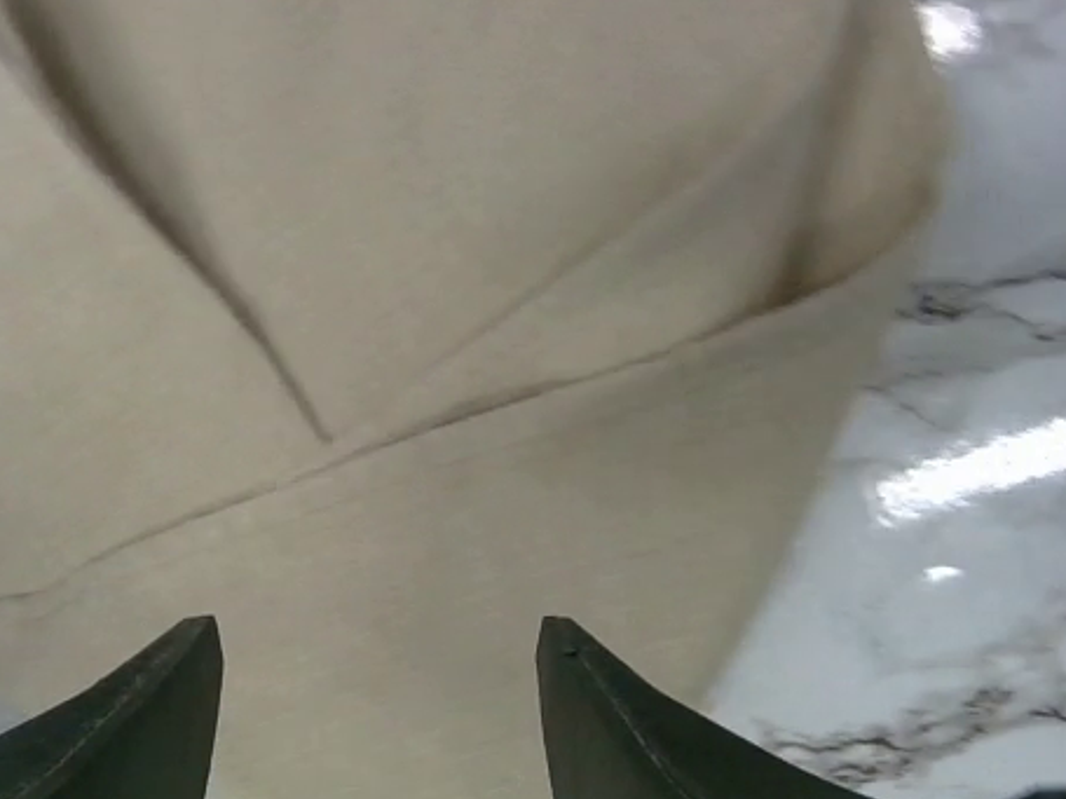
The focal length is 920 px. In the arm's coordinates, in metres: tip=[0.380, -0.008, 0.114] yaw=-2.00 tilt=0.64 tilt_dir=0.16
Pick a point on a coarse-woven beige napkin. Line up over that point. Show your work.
Coarse-woven beige napkin: at (432, 301)
Where the gripper would land: (541, 463)
Gap right in the image ~ -0.029 m
Gap up in the image ~ 0.040 m
Image right, in the arm's axes = (cos(yaw), sin(yaw)) = (cos(-2.00), sin(-2.00)) = (-0.416, -0.909)
Image up, in the arm's axes = (-sin(yaw), cos(yaw)) = (0.909, -0.416)
Move = gap right * image right + gap up * image up = -0.029 * (-0.416, -0.909) + 0.040 * (0.909, -0.416) = (0.048, 0.010) m
Target = tip + move = (0.380, -0.008) + (0.048, 0.010) = (0.428, 0.002) m
Distance to move = sqrt(0.048**2 + 0.010**2) = 0.049 m
Lined up to begin with (within 0.02 m)? 0.049 >= 0.02, so no
